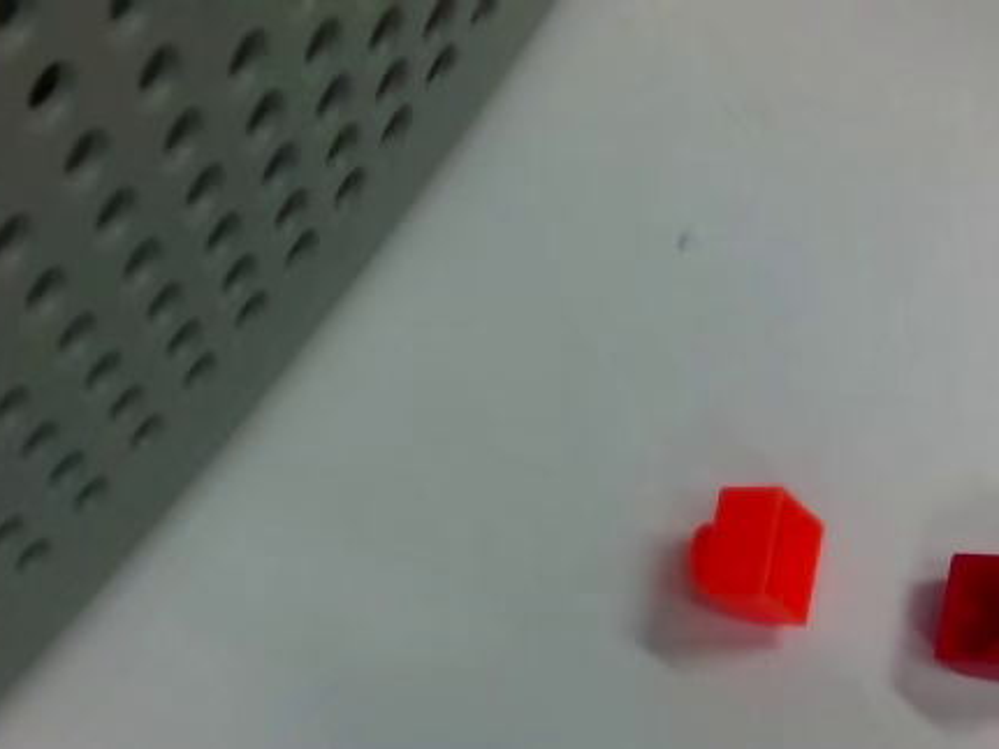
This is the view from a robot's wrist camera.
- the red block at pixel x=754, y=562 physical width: 1.7 centimeters
